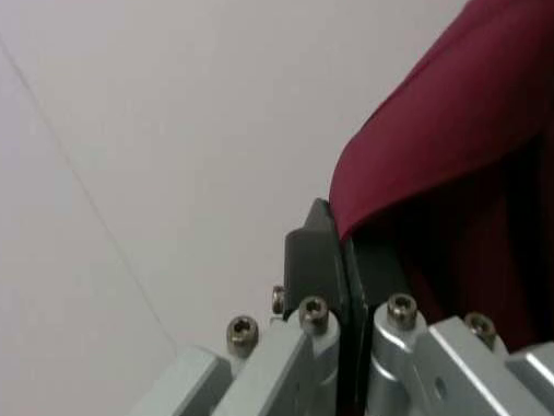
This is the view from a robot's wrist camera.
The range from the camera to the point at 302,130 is 432 mm.
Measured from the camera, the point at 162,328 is 387 mm away.
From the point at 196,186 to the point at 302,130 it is 135 mm.
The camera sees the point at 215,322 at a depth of 404 mm.
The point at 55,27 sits 357 mm from the camera.
